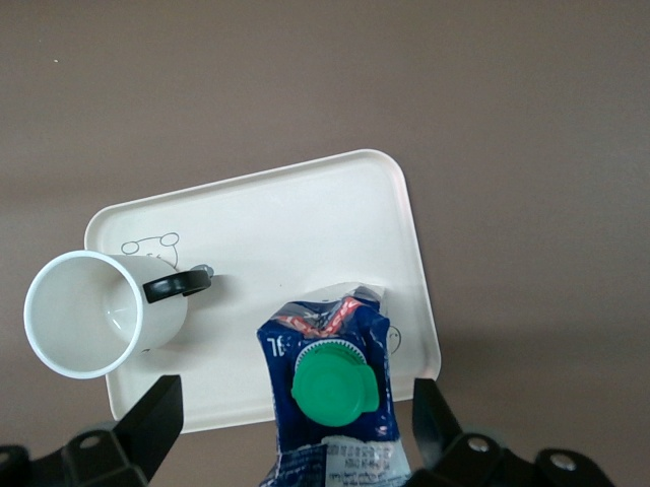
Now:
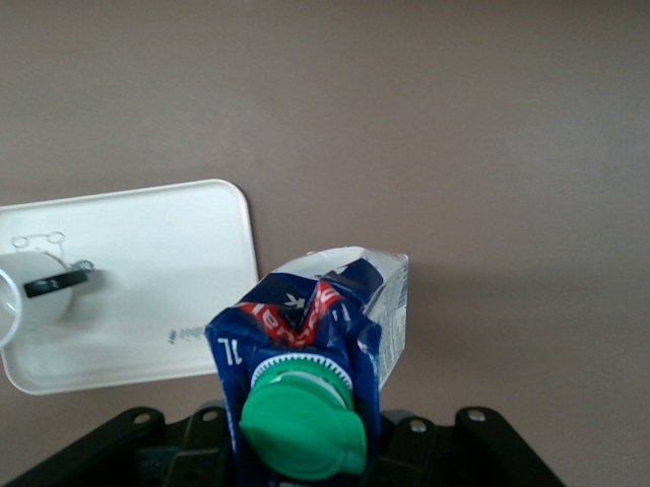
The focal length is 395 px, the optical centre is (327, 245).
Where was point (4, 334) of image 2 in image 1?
[113, 356]
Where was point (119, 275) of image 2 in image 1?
[243, 281]
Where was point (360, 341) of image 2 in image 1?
moved
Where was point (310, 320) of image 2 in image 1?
moved
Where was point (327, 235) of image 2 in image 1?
[512, 213]
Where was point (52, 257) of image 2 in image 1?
[166, 262]
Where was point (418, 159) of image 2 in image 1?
[631, 104]
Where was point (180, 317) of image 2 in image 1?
hidden
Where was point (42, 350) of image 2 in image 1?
[150, 381]
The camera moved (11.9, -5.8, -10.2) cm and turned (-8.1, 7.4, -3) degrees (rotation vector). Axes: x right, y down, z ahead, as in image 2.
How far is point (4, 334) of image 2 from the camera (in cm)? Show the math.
Same point in image 1: (113, 356)
Lens distortion: small
Without the rotation = (113, 356) rotated by (8.1, -7.4, 3) degrees = (45, 291)
Disparity in y = 291 − 334 = -43 px
Pixels from centre = 291 − 245 = 46 px
Depth = (focal length × move down − pixels from centre × move ahead) / disparity = (395 × (-5.8) − 46 × (-10.2)) / (-43) = (-2291 − (-469.2)) / (-43) = -1821.8 / (-43) = 42.4 cm
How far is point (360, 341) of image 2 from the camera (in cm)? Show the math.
Same point in image 1: it moved, so can't triangulate
Estimated depth ≈ 11.0 cm
